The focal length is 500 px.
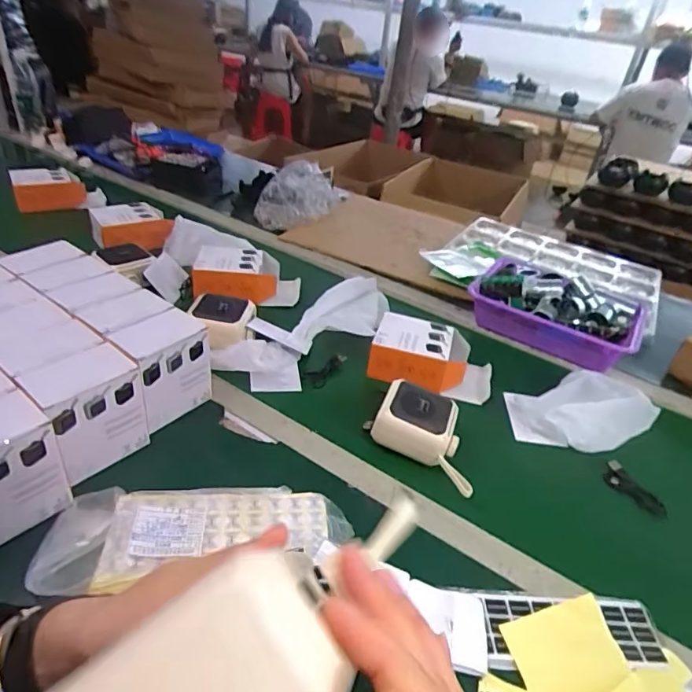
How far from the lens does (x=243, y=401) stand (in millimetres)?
664

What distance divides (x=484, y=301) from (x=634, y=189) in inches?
72.11

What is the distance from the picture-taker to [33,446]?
44.5 centimetres

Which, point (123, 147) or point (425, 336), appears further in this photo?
point (123, 147)

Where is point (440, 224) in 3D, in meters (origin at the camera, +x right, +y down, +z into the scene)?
(0.241, -0.310, 1.281)

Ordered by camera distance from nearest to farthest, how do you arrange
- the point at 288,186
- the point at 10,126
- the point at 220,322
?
1. the point at 220,322
2. the point at 288,186
3. the point at 10,126

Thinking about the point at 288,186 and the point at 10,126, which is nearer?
the point at 288,186

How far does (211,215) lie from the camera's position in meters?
1.198

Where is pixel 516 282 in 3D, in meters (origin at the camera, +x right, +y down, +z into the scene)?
(0.285, -0.106, 0.842)

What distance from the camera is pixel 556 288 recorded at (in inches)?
34.30

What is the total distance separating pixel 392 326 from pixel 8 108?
1.486 meters

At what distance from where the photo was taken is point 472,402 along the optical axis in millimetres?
736

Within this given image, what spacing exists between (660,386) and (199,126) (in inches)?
80.07

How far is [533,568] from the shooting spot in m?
0.507

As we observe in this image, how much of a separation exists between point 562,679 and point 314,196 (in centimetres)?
107.2

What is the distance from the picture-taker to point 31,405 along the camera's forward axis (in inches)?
18.27

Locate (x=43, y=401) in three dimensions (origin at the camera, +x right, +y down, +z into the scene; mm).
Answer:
(-285, 52, 474)

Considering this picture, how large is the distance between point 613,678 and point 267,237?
0.975m

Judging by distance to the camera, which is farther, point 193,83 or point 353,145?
point 353,145

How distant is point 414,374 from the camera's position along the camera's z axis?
72.8 cm

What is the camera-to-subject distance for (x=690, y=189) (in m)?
2.099

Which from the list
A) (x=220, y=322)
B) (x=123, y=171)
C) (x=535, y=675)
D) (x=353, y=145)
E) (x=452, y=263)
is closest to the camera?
(x=535, y=675)

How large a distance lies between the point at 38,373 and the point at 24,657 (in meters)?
0.315
